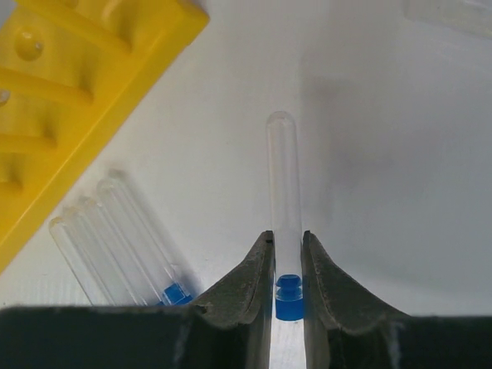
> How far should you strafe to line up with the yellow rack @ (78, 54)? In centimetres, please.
Close to 10.5 centimetres left.
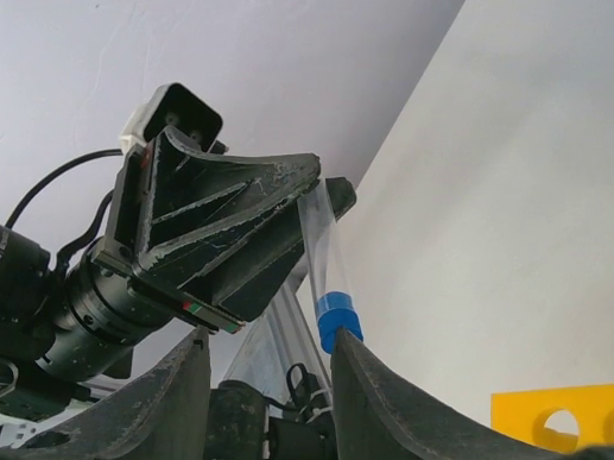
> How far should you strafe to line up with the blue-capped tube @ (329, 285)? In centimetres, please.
Close to 1.8 centimetres right.
